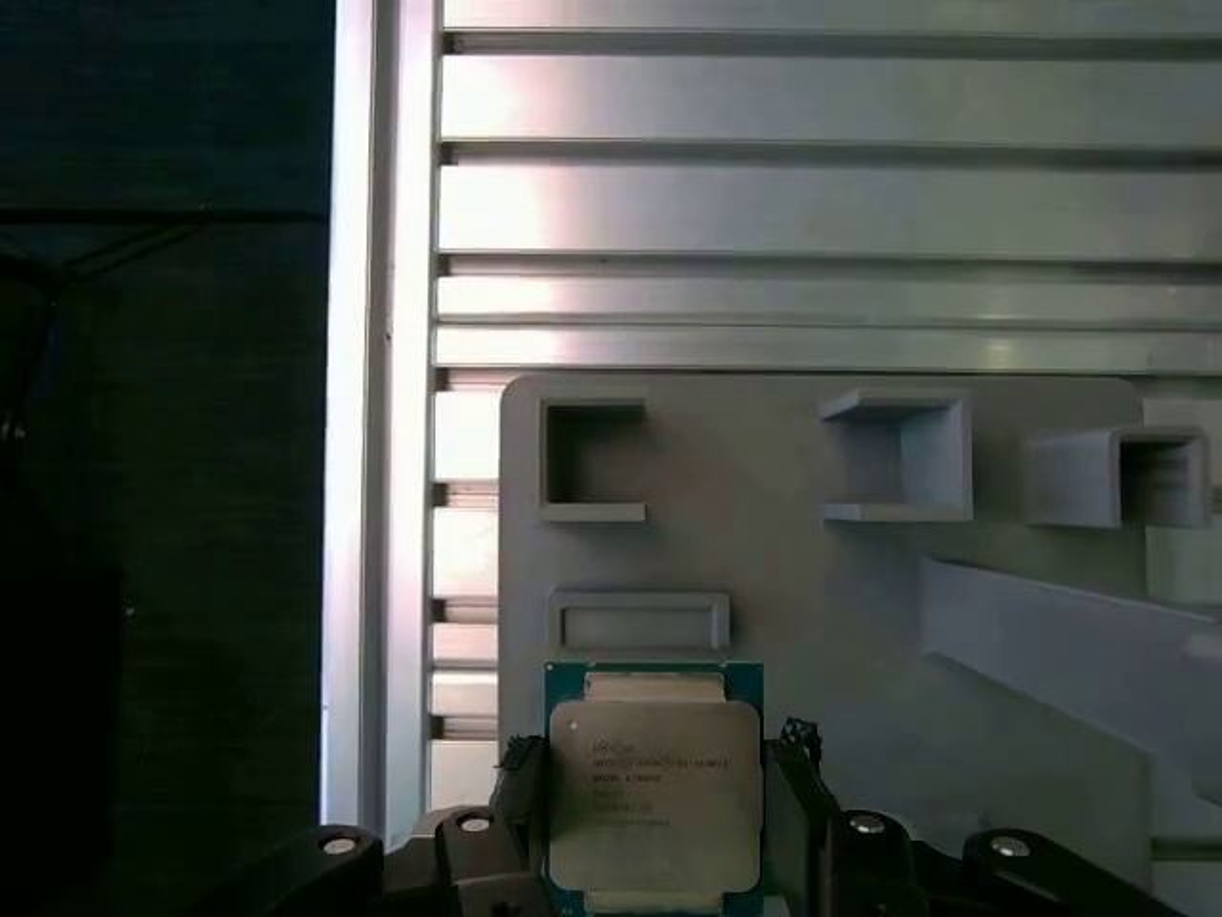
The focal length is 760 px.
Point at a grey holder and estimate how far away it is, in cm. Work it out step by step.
Pixel: (1114, 476)
Edge pixels: (1117, 426), (1117, 526)
Apparent size = 526 - 426 = 100 px
Actual size: about 2.8 cm
Depth = focal length * actual size / apparent size = 760 * 2.8 / 100 = 21.3 cm
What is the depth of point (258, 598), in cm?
110.3
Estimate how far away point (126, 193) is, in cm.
113.6
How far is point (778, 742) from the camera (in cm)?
15.6
